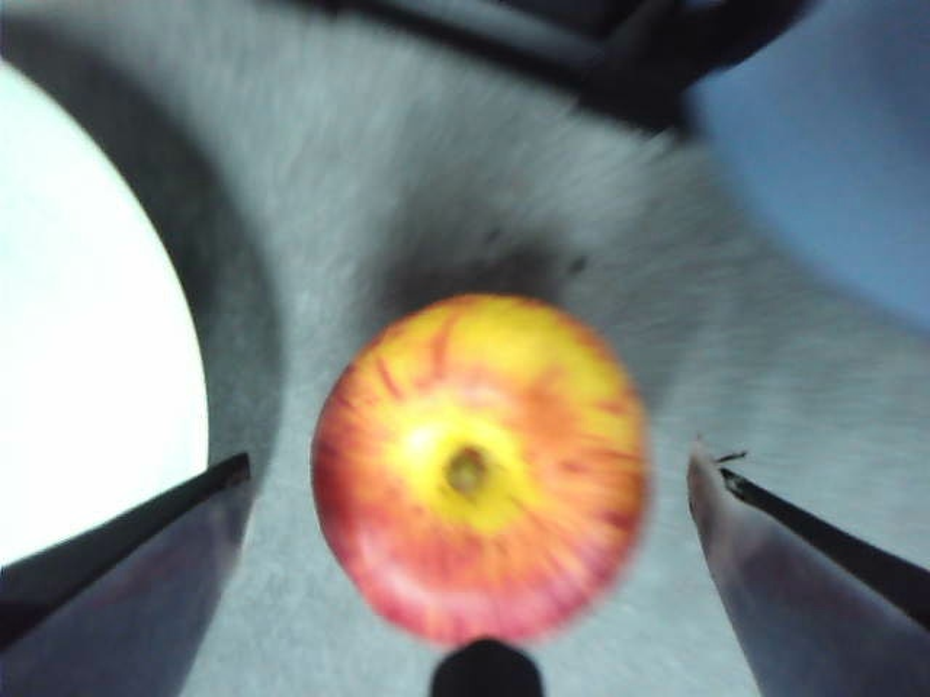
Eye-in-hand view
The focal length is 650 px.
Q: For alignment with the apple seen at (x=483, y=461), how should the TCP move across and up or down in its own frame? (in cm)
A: Approximately 0.1cm right and 0.8cm up.
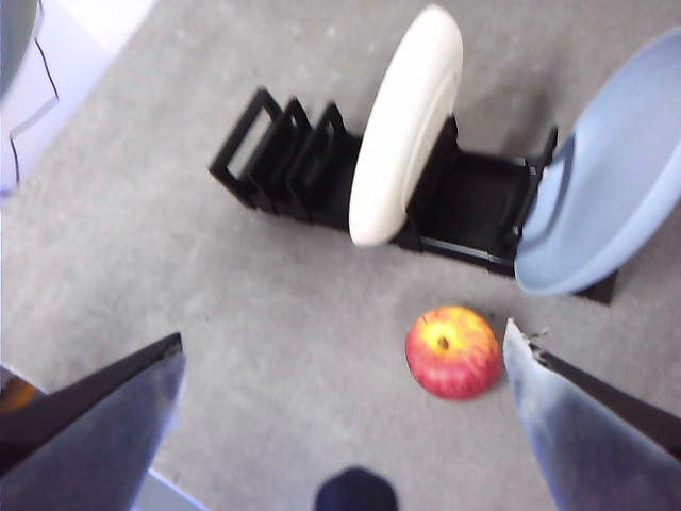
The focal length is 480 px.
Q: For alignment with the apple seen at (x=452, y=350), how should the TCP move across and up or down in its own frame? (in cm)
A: Approximately 7.8cm right and 12.5cm down.
